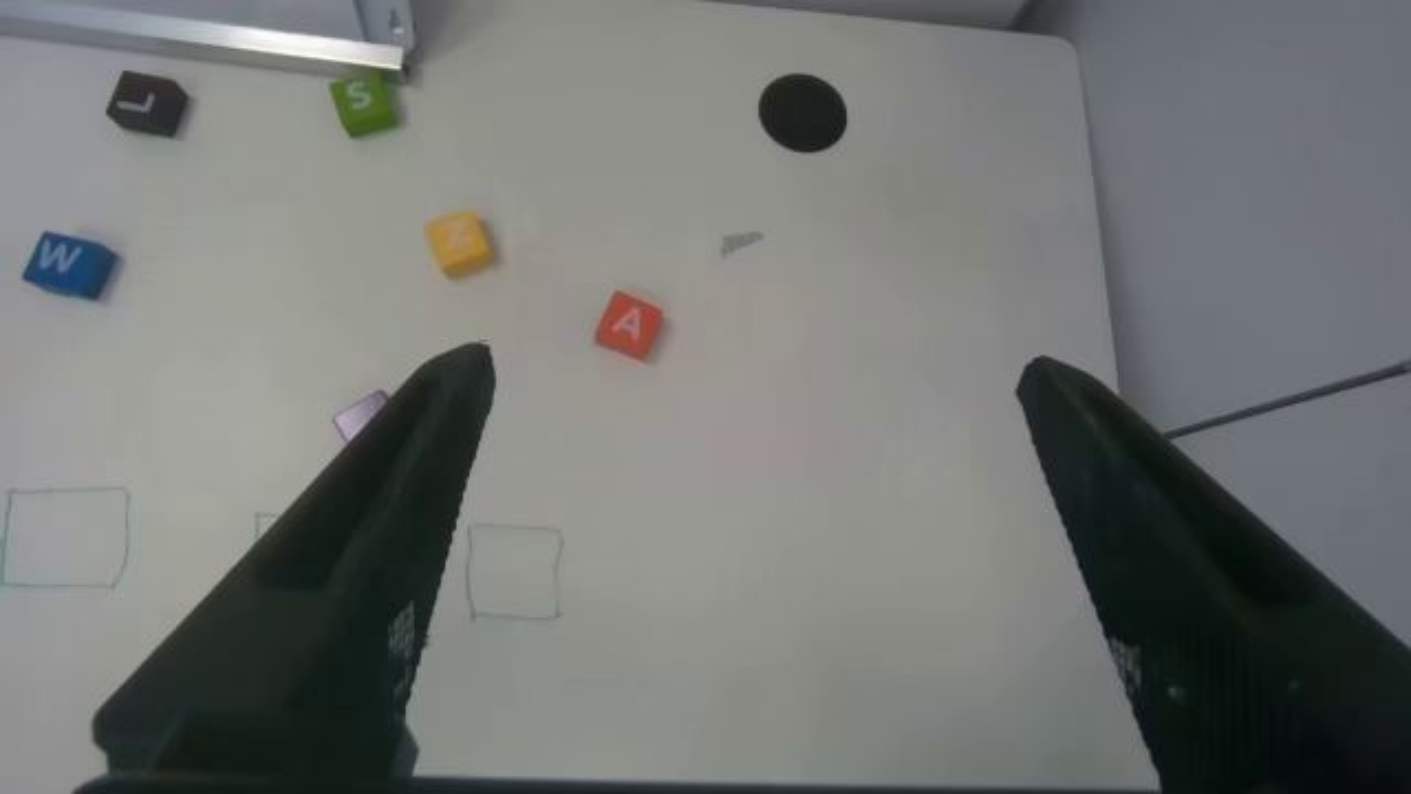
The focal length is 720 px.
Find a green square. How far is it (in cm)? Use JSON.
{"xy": [360, 91], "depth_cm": 42.3}
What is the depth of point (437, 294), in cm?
41.6
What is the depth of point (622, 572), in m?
0.390
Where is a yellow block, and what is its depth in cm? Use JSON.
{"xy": [457, 239], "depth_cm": 40.7}
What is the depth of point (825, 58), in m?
0.482
